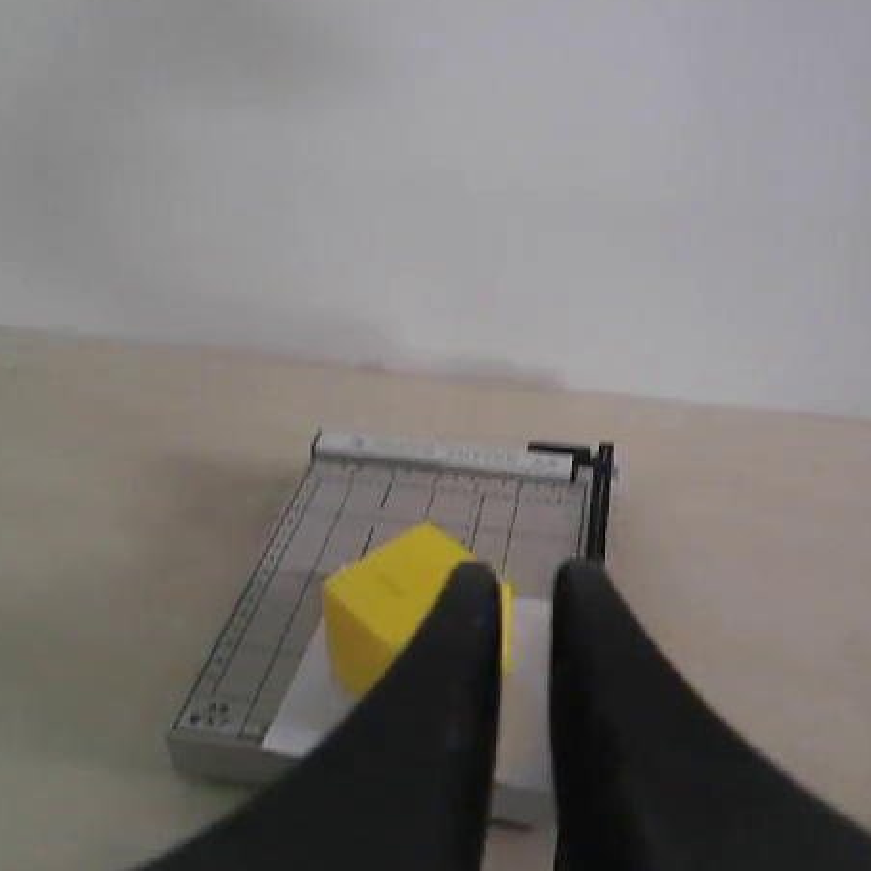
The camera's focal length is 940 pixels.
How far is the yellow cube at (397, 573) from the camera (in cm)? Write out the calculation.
Real size: about 7.6 cm
Edge pixels: (330, 657), (436, 527)
Size in the image = sqrt((436 - 330)^2 + (657 - 527)^2) = 168 px
Depth = focal length * real size / size in the image = 940 * 7.6 / 168 = 42.5 cm
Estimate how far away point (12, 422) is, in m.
0.672
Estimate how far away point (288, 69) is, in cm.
62.6
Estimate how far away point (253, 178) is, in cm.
67.4
